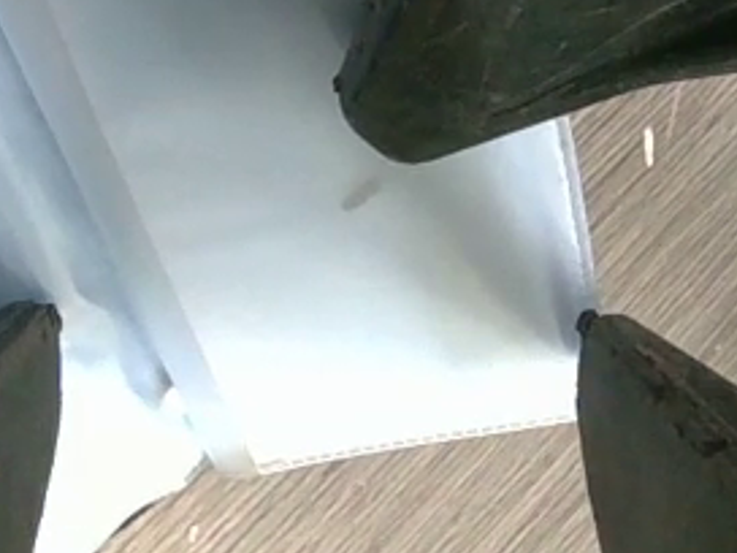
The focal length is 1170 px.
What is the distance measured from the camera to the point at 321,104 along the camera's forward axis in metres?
0.127

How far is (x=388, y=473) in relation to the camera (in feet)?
0.697

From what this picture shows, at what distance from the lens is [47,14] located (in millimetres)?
122

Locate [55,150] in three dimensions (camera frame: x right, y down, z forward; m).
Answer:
(-0.037, -0.015, 0.136)

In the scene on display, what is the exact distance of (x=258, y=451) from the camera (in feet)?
0.546

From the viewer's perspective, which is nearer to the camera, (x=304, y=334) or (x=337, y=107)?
(x=337, y=107)

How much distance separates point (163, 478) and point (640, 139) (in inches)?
4.35

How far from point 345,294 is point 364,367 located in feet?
0.042

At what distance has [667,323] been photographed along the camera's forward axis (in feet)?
0.830

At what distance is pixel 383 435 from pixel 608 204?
0.275ft

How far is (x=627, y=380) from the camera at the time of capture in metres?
0.123

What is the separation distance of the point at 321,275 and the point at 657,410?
0.155ft

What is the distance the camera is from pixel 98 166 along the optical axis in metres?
0.136

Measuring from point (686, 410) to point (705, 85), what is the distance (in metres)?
0.139

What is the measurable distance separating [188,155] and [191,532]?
7.7 cm

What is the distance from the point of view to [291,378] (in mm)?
155

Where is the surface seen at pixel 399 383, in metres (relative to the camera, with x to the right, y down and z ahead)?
(0.004, 0.014, 0.155)

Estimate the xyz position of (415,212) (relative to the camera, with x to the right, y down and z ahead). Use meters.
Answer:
(0.005, -0.008, 0.137)

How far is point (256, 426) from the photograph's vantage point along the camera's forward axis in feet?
0.534
